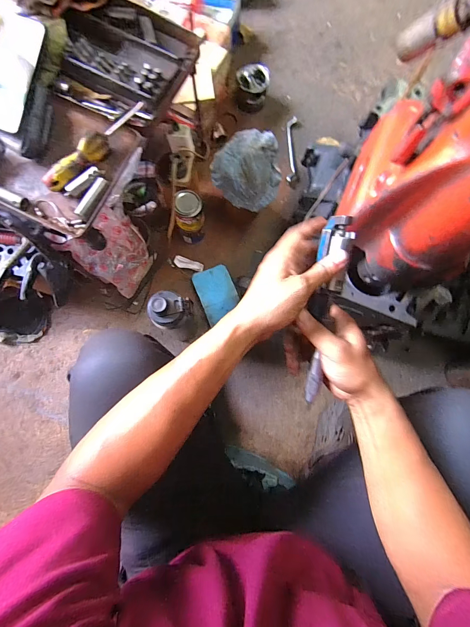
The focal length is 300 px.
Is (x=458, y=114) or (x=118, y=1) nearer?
(x=458, y=114)

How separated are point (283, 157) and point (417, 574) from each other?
93.3 centimetres

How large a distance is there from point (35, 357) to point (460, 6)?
992mm

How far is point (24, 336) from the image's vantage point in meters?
0.786

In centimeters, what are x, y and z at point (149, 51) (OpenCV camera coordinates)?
(-14.4, -43.8, 49.6)

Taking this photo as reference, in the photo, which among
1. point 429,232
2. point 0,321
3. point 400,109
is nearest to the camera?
point 429,232

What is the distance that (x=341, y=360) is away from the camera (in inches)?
12.27

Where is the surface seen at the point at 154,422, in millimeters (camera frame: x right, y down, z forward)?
(-78, 105, 287)

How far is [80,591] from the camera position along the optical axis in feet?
0.573

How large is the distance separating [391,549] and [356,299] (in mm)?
332

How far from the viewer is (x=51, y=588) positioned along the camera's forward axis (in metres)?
0.171

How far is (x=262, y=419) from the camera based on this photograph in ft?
2.512

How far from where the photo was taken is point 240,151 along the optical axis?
0.666m

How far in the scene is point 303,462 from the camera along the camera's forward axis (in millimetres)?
743

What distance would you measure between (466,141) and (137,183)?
729 millimetres

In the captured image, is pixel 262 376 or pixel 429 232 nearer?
pixel 429 232

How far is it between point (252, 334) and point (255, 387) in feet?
1.688

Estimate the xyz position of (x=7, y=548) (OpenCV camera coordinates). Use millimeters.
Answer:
(-153, 158, 200)

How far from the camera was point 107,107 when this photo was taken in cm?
49.2

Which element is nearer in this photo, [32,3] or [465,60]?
[465,60]

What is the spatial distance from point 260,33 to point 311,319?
1154 mm

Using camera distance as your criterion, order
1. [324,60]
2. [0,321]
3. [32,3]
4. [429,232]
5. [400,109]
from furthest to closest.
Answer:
[324,60]
[0,321]
[32,3]
[400,109]
[429,232]

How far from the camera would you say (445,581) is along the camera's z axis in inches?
11.65
